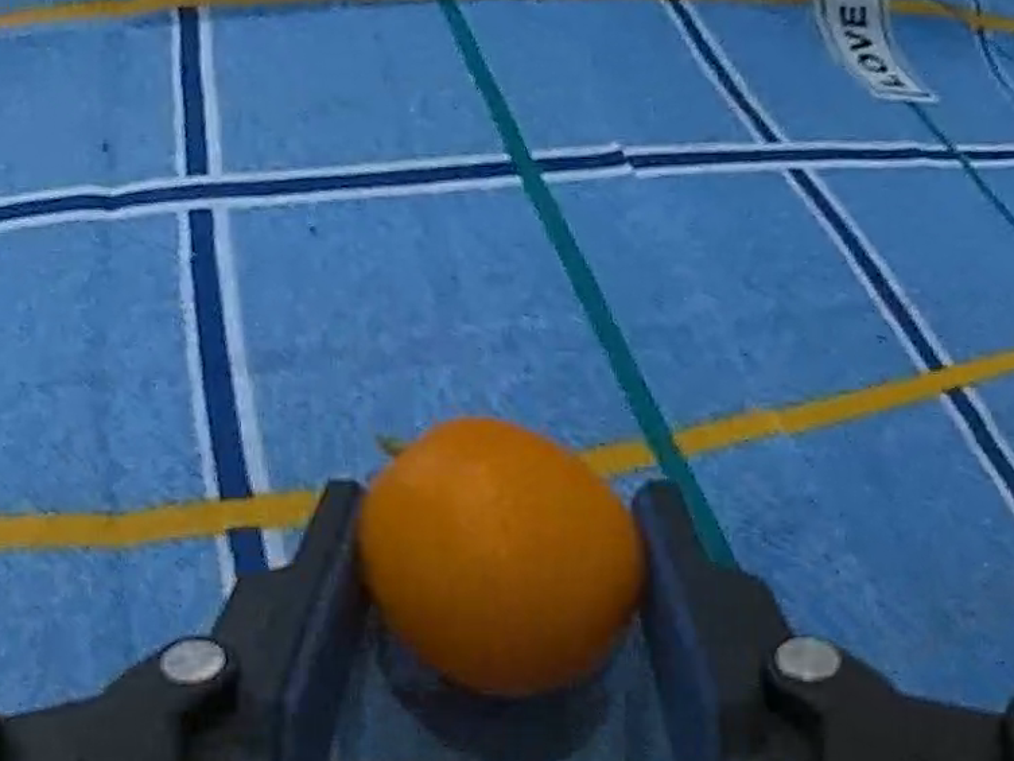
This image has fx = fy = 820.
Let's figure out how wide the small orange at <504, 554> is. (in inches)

approximately 1.5 inches

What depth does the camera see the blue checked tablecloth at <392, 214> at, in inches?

approximately 7.0 inches

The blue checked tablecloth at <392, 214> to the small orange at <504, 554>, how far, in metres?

approximately 0.099 metres

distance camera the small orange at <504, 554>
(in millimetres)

approximately 97 millimetres

